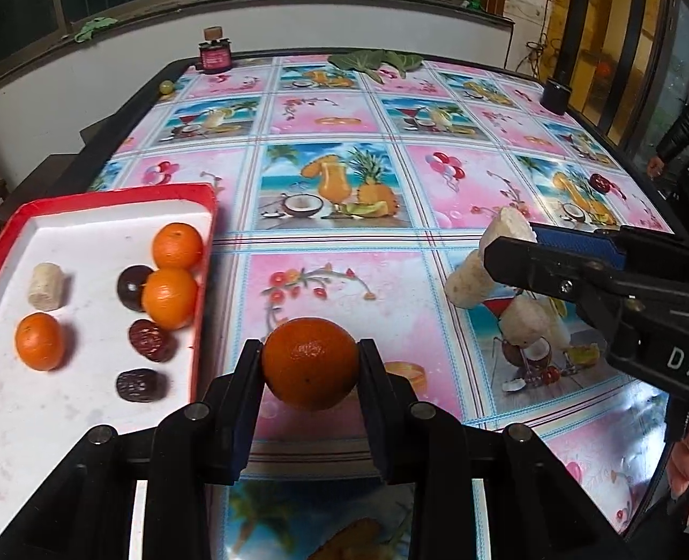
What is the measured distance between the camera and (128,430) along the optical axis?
0.137 metres

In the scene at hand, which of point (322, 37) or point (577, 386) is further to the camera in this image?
point (322, 37)

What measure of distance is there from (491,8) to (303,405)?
1.654 m

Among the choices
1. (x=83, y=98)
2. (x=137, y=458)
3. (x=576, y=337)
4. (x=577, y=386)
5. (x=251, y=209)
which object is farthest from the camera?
(x=83, y=98)

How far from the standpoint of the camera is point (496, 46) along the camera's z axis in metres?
1.137

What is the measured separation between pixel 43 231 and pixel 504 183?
1.531 ft

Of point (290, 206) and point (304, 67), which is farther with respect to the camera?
point (304, 67)

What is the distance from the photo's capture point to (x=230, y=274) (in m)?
0.216

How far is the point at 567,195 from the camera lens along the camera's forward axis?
0.315m

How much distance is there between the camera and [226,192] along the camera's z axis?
0.270 metres

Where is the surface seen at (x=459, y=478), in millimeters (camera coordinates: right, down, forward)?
(26, 43, 59)

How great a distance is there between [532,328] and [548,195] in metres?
0.209

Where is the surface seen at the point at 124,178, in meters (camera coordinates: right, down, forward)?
(-0.231, -0.106, 0.280)

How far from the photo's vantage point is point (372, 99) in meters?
0.414

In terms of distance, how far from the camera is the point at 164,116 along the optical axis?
0.372 metres

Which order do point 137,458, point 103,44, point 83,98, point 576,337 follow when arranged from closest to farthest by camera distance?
1. point 137,458
2. point 576,337
3. point 103,44
4. point 83,98

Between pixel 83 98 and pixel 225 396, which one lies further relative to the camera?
pixel 83 98

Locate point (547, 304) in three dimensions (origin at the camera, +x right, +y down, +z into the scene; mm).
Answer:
(157, 21, 219)

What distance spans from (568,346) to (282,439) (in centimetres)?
20.2

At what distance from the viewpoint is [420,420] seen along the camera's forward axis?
0.078m

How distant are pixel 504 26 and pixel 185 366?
1.719 metres

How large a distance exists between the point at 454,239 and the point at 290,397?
0.633 ft

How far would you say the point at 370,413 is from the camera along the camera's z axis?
0.093 m
